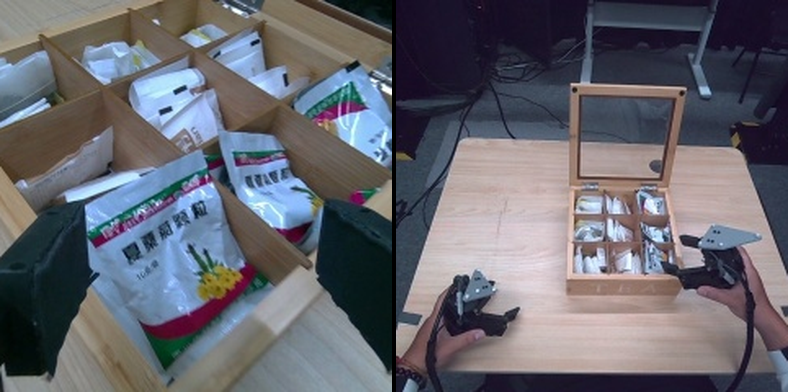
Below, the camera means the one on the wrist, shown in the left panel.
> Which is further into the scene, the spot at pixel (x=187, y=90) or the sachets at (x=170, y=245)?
The spot at pixel (x=187, y=90).
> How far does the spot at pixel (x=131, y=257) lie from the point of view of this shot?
0.137 m.
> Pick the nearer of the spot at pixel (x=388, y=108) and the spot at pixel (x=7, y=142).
The spot at pixel (x=7, y=142).
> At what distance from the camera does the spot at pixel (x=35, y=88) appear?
0.220 m.
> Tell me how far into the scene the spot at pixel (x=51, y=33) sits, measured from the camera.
0.226 m.
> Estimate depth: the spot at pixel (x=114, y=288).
0.135 m.
